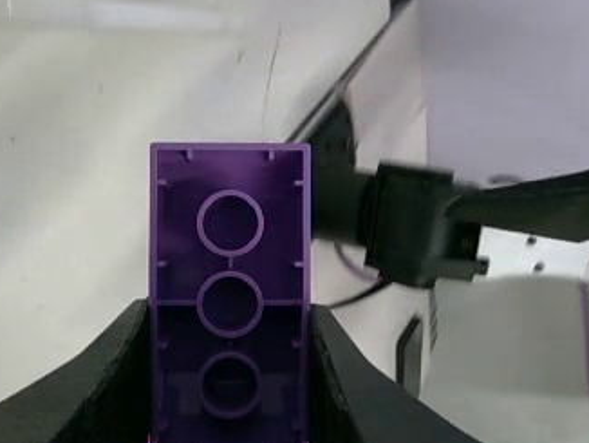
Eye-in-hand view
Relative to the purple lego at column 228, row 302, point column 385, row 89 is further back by 57.7 centimeters.
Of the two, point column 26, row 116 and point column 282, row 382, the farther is point column 26, row 116.
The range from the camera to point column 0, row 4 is 20.6 centimeters.
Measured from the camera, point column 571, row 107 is 74.3 centimeters away.
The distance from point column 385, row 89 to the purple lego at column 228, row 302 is 60.5 centimeters.
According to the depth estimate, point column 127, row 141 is 38.7 centimeters from the camera.
